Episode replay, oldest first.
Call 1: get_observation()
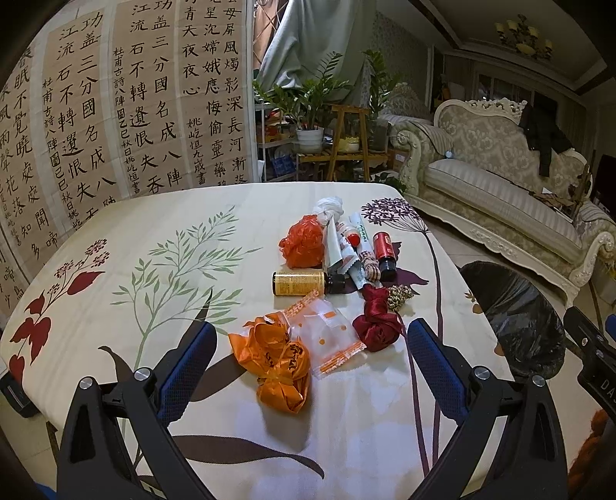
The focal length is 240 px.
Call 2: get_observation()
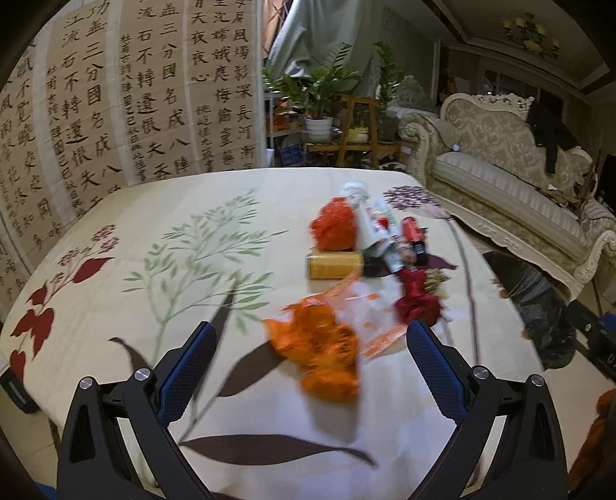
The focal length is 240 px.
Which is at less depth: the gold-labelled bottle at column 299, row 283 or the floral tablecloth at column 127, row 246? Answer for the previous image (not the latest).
The gold-labelled bottle.
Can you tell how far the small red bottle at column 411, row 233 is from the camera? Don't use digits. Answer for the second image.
Twenty-seven centimetres.
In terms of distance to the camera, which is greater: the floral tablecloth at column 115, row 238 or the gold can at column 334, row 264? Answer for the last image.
The floral tablecloth.
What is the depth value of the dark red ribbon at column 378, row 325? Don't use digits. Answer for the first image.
Eighteen centimetres.
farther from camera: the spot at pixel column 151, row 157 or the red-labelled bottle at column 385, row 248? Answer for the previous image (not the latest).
The spot at pixel column 151, row 157.
